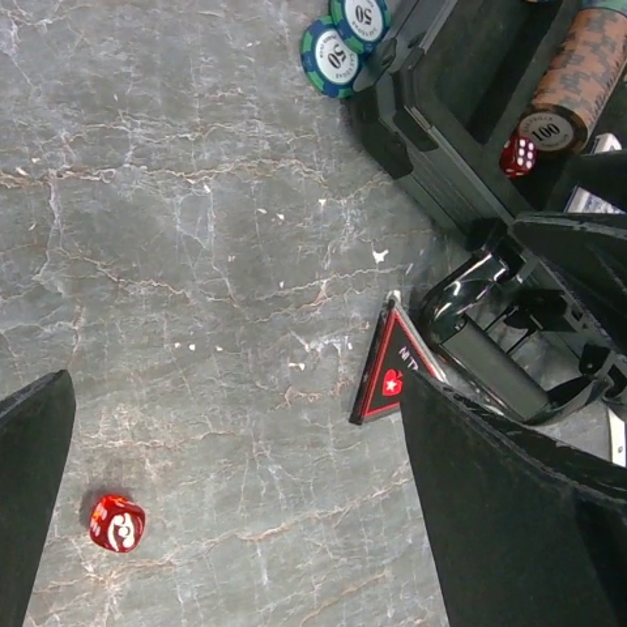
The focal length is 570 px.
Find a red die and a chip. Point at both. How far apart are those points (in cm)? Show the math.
Red die: at (118, 516), depth ≈ 22.8 cm
Chip: at (329, 59), depth ≈ 28.2 cm
Offset across the image ≈ 23.0 cm
Depth offset = 28.2 - 22.8 = 5.4 cm
Straight-line distance = sqrt(offset across the image^2 + depth offset^2) = sqrt(23.0^2 + 5.4^2) = 23.6 cm
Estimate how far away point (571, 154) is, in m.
0.293
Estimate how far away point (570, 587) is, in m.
0.073
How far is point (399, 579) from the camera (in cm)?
32.3
